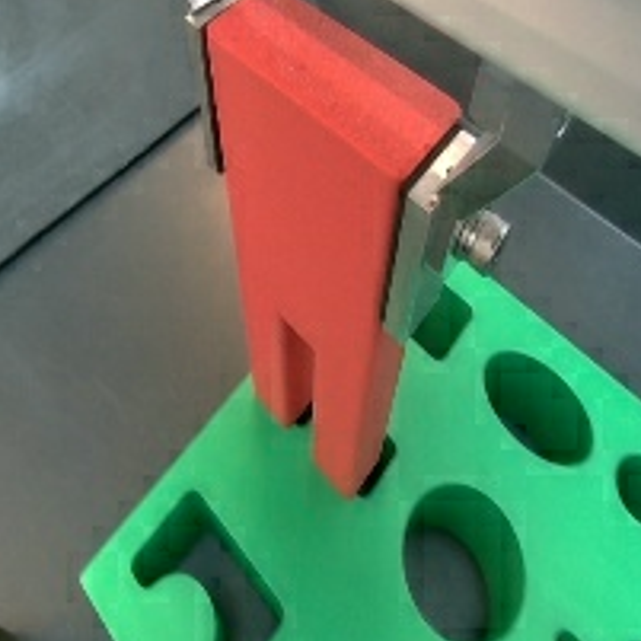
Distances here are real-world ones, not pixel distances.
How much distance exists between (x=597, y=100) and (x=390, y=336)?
3.12 inches

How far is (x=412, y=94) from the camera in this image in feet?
0.35

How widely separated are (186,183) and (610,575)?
0.31m

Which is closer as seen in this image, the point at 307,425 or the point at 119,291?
the point at 307,425

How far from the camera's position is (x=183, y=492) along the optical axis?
0.22m

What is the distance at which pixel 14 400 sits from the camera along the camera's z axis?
0.29 meters

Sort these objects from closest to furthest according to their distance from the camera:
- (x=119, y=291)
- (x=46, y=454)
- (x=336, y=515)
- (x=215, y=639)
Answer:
(x=215, y=639)
(x=336, y=515)
(x=46, y=454)
(x=119, y=291)

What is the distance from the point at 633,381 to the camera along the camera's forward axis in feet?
1.03

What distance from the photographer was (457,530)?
258 mm

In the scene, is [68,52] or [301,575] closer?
[301,575]

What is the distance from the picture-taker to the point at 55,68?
1.154ft

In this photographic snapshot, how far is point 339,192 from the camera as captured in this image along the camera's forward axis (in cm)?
11.3

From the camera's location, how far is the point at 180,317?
12.54 inches

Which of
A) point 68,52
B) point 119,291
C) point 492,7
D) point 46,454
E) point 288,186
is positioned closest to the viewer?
point 492,7

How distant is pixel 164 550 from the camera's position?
0.749 ft

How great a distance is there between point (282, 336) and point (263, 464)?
67 mm

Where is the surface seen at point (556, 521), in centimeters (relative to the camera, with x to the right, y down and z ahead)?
(10.3, 6.6, 22.4)

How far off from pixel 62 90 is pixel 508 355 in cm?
33.3

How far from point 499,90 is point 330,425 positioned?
0.12 m

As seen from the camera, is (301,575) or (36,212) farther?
(36,212)

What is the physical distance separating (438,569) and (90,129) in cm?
32.7

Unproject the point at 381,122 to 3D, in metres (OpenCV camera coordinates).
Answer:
(0.012, -0.031, 0.105)

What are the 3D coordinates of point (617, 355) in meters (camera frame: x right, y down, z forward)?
(0.184, 0.016, 0.321)
